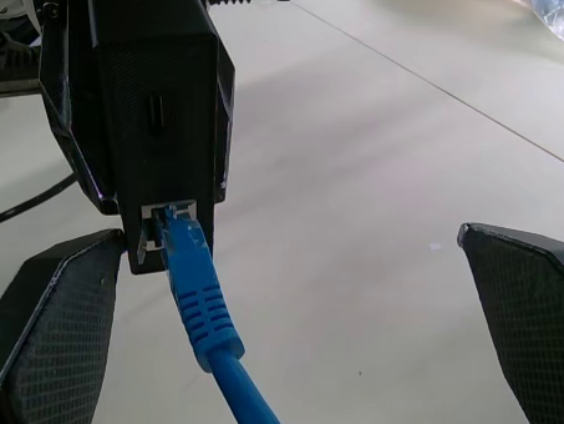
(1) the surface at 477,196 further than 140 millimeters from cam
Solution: Yes.
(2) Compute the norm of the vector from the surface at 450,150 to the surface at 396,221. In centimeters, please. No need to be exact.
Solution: ~7 centimeters
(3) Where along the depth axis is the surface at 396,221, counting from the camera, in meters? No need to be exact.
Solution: Its depth is about 0.28 meters.
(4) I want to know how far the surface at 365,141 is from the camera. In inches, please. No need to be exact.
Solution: It's about 13 inches away.
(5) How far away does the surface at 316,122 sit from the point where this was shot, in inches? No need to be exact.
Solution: Maybe 14 inches.
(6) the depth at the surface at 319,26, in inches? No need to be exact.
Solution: 19 inches, roughly.
